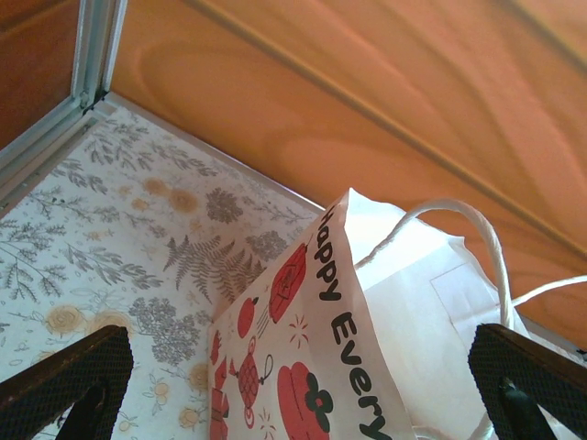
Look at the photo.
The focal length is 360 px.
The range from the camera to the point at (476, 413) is 10.4 in.
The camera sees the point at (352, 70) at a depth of 19.3 in.
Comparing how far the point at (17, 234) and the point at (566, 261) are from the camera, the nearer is the point at (17, 234).
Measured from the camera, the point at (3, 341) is 12.1 in away.
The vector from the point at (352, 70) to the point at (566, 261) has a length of 22.2 in.
